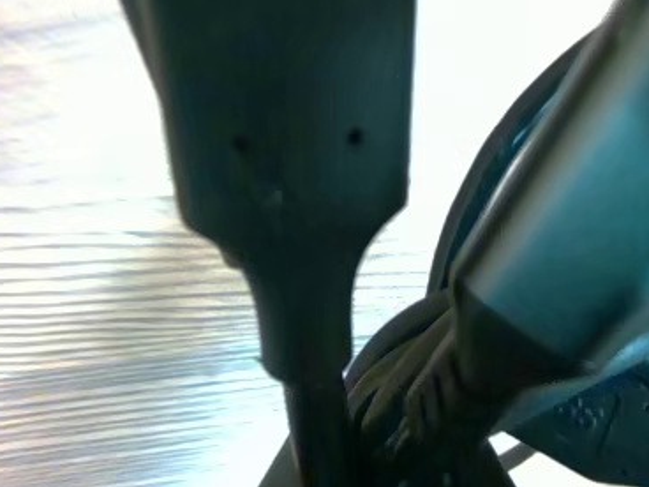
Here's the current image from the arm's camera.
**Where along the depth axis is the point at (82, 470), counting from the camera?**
~25.2 cm

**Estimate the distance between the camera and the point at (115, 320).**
~24.2 cm

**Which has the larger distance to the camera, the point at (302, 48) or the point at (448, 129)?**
the point at (448, 129)

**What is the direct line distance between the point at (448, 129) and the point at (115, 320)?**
~15.6 cm

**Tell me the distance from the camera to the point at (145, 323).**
~24.3 cm

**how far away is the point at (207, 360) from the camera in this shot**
~24.8 cm

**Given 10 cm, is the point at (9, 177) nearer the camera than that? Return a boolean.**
false

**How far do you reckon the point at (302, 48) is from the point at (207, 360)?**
~21.3 cm

